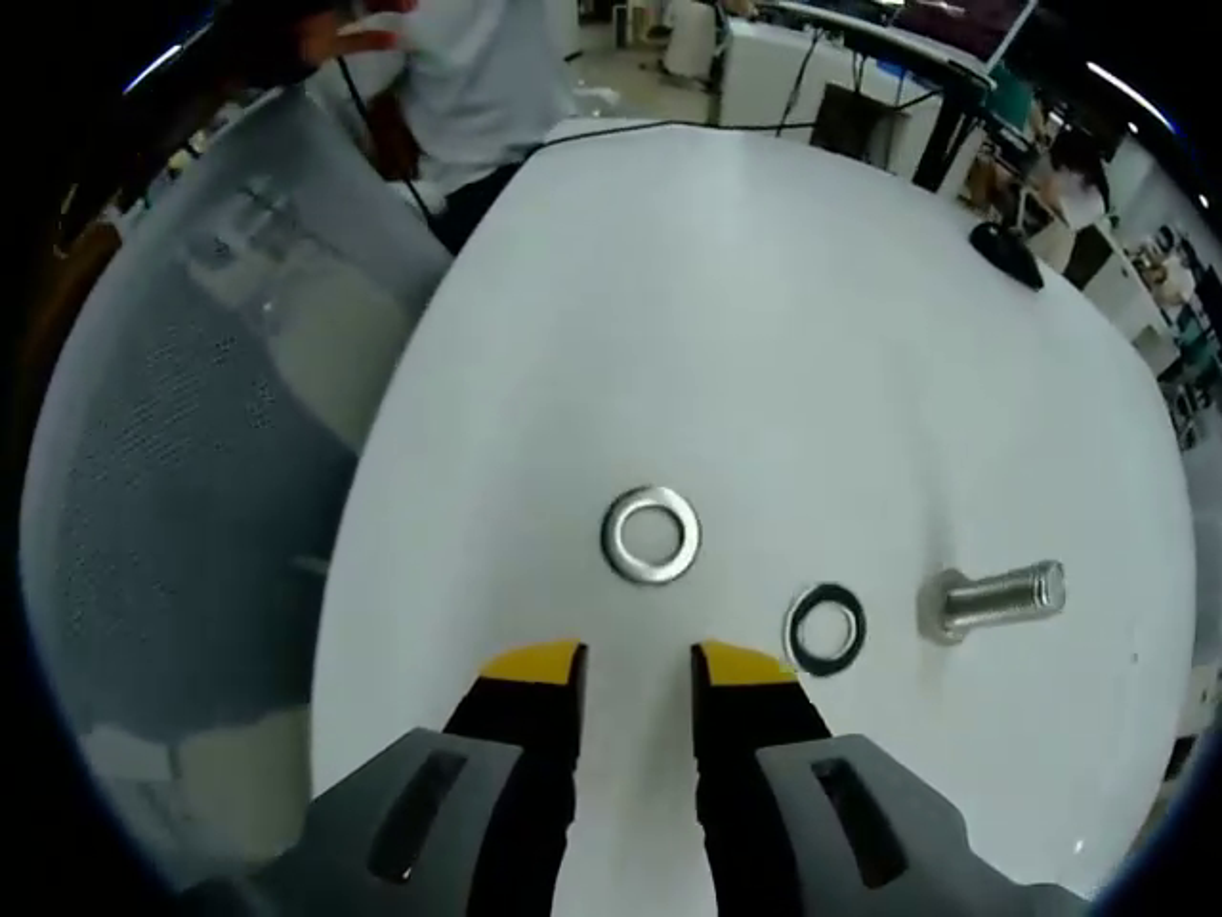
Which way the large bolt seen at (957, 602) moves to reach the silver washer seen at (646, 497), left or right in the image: left.
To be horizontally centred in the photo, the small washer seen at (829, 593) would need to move left.
